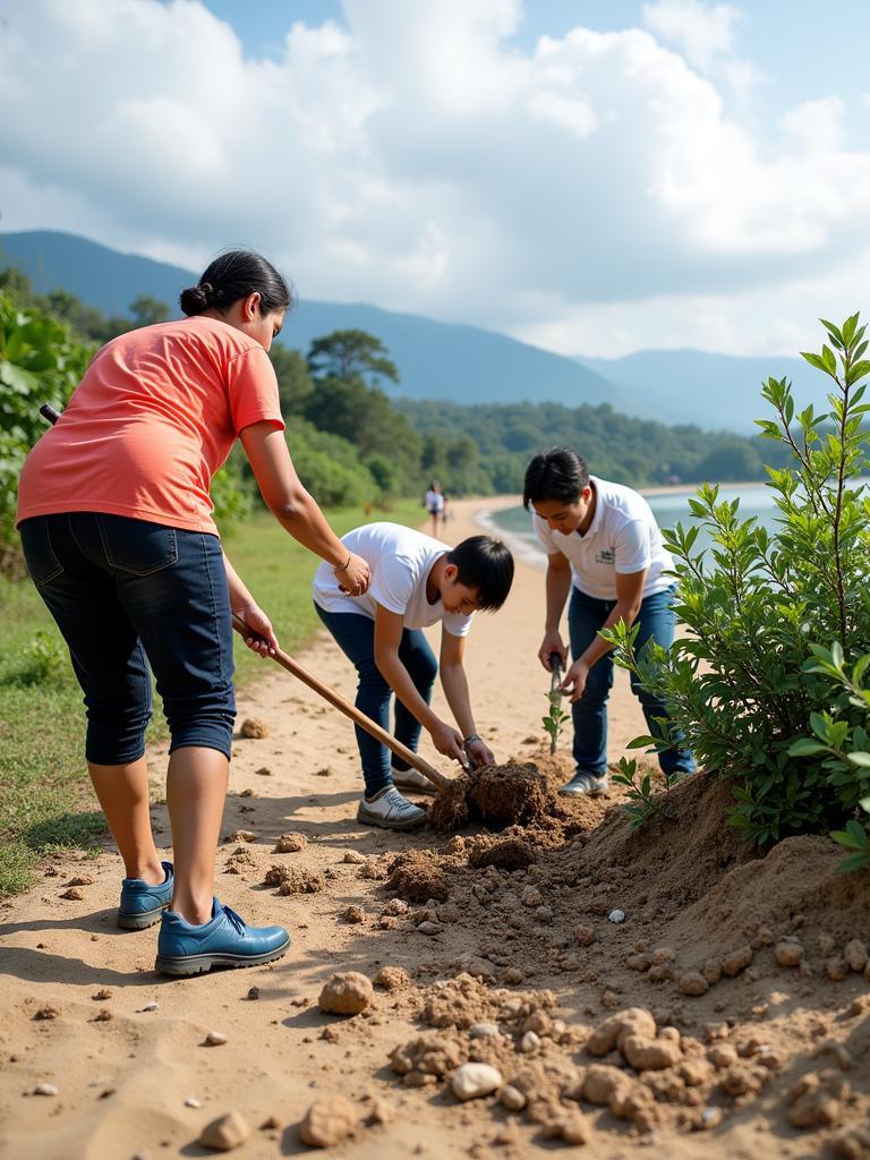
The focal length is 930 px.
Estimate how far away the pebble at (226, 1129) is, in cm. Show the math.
Edges: (199, 1135), (249, 1134)
Actual span ≈ 10.1 cm
Apparent span = √((249 - 199)² + (1135 - 1134)²) = 50 px
Depth = focal length × actual span / apparent span = 930 × 10.1 / 50 = 187.9 cm
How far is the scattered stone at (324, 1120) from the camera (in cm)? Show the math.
Edges: (297, 1125), (359, 1124)
Actual span ≈ 12.5 cm
Apparent span = √((359 - 297)² + (1125 - 1124)²) = 62 px
Depth = focal length × actual span / apparent span = 930 × 12.5 / 62 = 187.5 cm
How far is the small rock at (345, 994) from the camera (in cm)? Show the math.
Edges: (318, 996), (373, 996)
Actual span ≈ 14.2 cm
Apparent span = 373 - 318 = 55 px
Depth = focal length × actual span / apparent span = 930 × 14.2 / 55 = 240.1 cm
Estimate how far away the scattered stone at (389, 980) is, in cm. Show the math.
Edges: (372, 980), (409, 980)
Actual span ≈ 10.0 cm
Apparent span = 409 - 372 = 37 px
Depth = focal length × actual span / apparent span = 930 × 10.0 / 37 = 251.4 cm
